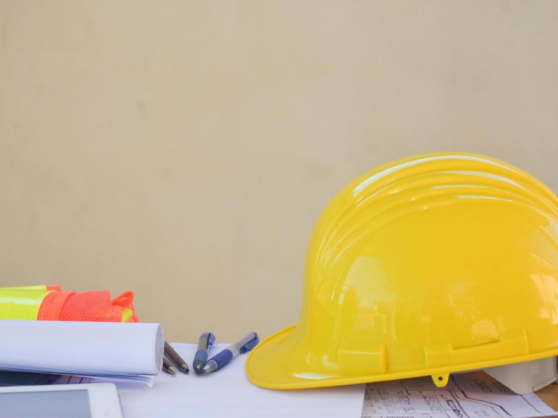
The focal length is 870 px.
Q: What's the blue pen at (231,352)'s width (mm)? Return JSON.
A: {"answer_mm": 10}
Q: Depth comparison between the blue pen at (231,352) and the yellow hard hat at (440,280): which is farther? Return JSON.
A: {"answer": "blue pen"}
